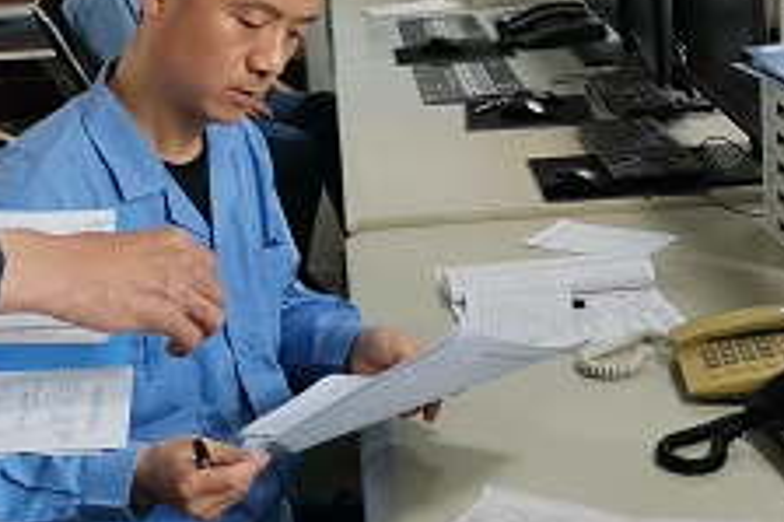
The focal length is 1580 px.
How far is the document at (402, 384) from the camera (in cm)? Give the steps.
Opposite edges: (242, 444), (526, 341)
Real size ≈ 29.6 cm
Apparent size = sqrt((526 - 242)^2 + (444 - 341)^2) = 302 px
Distance = focal length * real size / apparent size = 1580 * 29.6 / 302 = 154.9 cm
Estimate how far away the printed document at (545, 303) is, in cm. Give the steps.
Opposite edges: (443, 306), (665, 298)
Real size ≈ 29.2 cm
Apparent size = sqrt((665 - 443)^2 + (306 - 298)^2) = 222 px
Distance = focal length * real size / apparent size = 1580 * 29.2 / 222 = 207.8 cm
